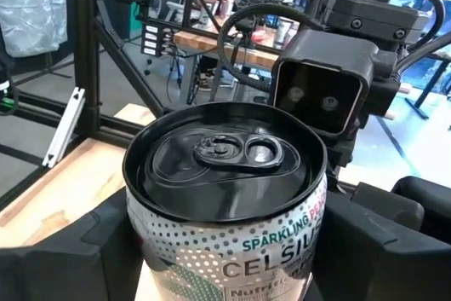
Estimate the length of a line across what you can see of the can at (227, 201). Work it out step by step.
Actual size ≈ 5.3 cm
Endpoints: (128, 201), (324, 201)
Apparent size = 324 - 128 = 196 px
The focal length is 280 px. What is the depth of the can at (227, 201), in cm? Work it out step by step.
Depth = focal length · actual size / apparent size = 280 · 5.3 / 196 = 7.6 cm
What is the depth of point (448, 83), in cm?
366.9
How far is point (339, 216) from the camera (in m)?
0.07
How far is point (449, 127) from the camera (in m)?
3.24
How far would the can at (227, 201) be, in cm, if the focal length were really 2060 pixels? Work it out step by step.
Depth = focal length · actual size / apparent size = 2060 · 5.3 / 196 = 55.7 cm
